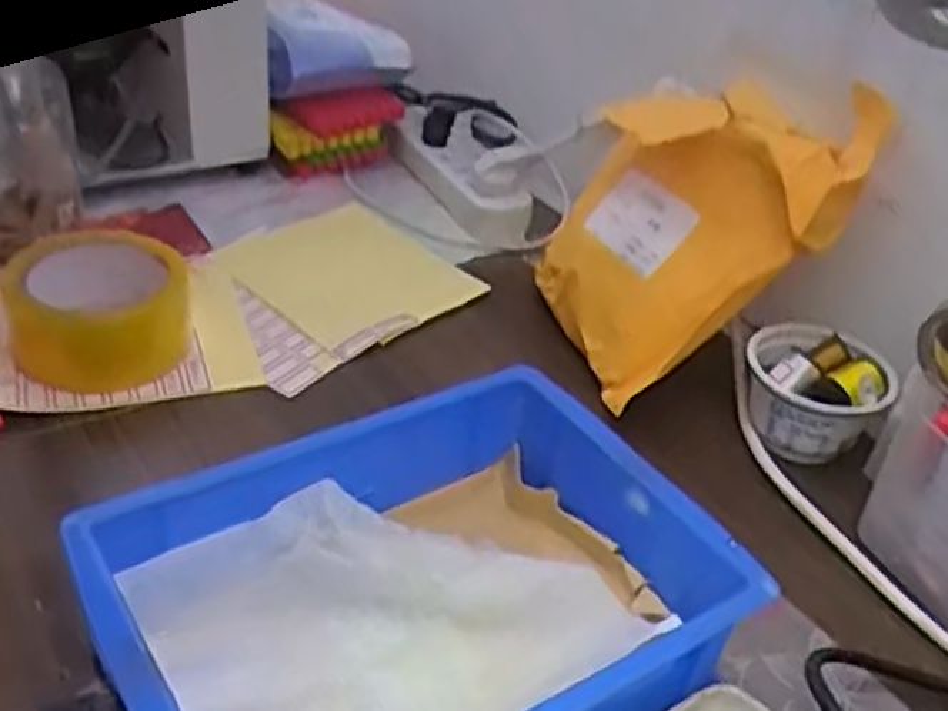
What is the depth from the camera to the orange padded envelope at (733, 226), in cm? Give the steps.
Edges: (565, 335), (871, 87)
Real size parallel to the image plane ≈ 24.1 cm
Apparent size = √((871 - 565)² + (335 - 87)²) = 394 px
Focal length ≈ 1010 px
Distance = focal length · real size / apparent size = 1010 · 24.1 / 394 = 61.8 cm
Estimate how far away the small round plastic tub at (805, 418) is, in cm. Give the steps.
Edges: (747, 392), (899, 392)
Real size parallel to the image plane ≈ 9.0 cm
Apparent size = 899 - 747 = 152 px
Distance = focal length · real size / apparent size = 1010 · 9.0 / 152 = 59.8 cm
